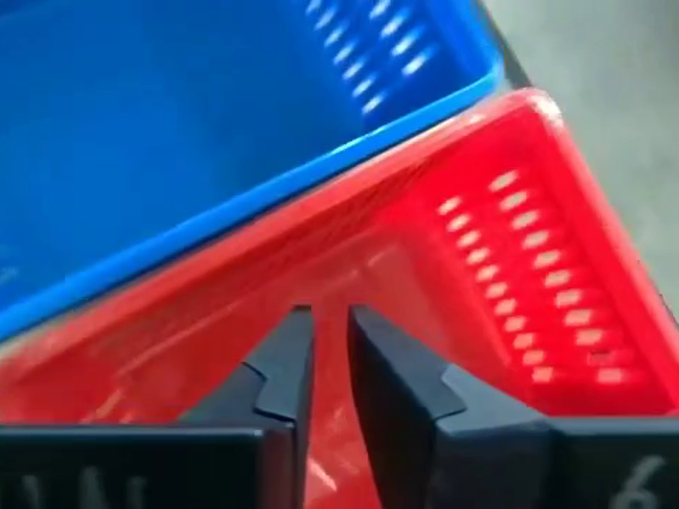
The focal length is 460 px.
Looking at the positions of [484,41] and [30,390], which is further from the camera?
[484,41]

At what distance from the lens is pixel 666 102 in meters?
1.828

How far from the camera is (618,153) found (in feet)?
5.581

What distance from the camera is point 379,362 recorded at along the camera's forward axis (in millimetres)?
82

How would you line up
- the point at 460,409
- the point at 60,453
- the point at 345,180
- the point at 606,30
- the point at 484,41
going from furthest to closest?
1. the point at 606,30
2. the point at 484,41
3. the point at 345,180
4. the point at 460,409
5. the point at 60,453

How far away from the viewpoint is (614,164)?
1.685 meters

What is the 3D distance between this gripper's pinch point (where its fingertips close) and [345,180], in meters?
0.038

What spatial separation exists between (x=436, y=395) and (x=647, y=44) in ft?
7.441

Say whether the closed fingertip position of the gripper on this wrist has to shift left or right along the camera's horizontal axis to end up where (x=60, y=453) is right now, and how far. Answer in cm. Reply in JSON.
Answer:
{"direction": "left", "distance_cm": 2.1}

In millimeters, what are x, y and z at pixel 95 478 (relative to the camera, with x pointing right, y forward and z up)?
(-18, 33, -17)

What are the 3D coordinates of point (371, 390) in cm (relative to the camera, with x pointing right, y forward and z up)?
(0.6, 8.8, -2.6)

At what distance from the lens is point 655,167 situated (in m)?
1.754

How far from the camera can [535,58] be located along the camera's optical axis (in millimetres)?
1632

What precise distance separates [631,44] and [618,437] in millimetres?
2221

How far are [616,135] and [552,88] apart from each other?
0.298 m

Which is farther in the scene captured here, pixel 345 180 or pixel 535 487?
pixel 345 180

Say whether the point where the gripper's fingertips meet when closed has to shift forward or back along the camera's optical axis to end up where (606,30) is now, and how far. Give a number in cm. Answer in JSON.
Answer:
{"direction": "forward", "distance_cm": 166.5}

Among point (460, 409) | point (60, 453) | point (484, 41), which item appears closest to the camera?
point (60, 453)

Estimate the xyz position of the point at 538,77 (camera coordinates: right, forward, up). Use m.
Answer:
(0.674, 1.624, 0.607)

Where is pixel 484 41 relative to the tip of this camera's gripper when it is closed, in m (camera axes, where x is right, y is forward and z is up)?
(0.042, 0.031, 0.083)

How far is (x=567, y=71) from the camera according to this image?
1.676 m

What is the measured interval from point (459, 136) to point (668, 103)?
7.035ft

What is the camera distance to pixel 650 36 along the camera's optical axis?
185.1 cm

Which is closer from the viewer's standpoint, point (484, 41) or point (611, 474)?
point (611, 474)

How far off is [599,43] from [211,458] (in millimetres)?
2118

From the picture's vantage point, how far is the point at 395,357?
8.0cm

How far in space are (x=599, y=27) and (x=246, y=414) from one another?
7.017ft
